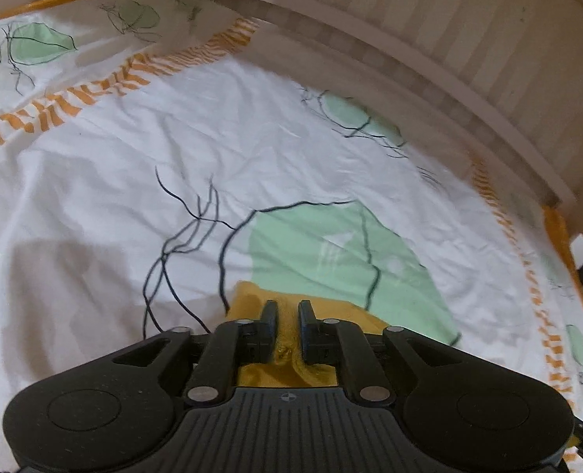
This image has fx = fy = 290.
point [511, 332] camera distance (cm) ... 29.2
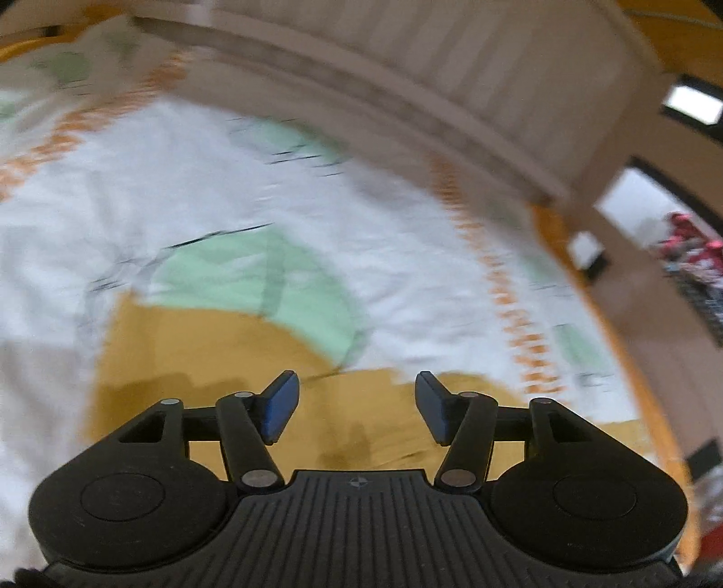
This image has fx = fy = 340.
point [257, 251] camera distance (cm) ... 38.8
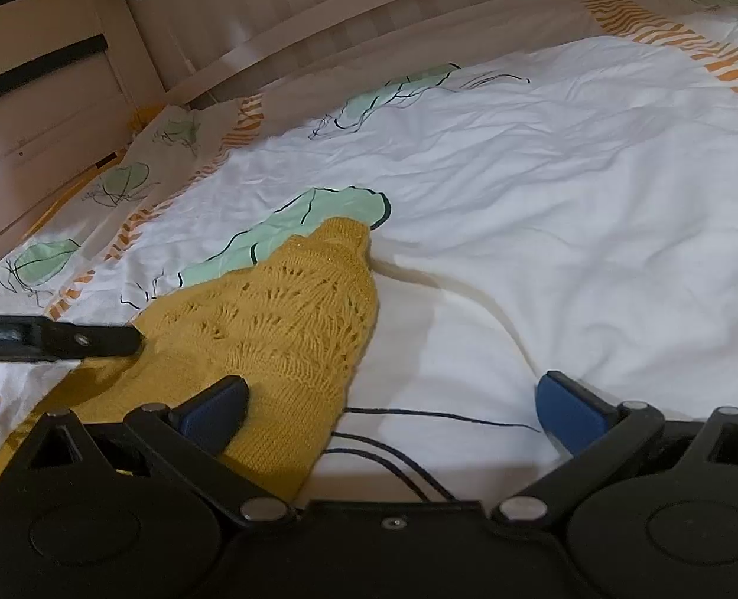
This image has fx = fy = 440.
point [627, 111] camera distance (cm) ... 24.9
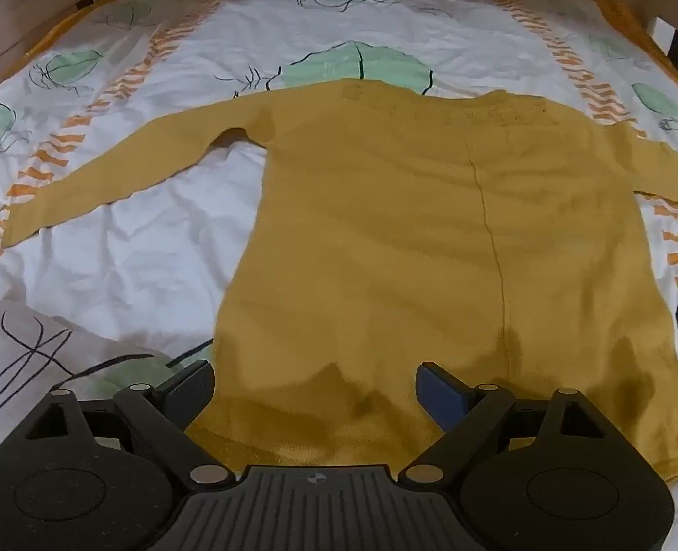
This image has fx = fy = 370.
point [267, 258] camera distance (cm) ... 28.0
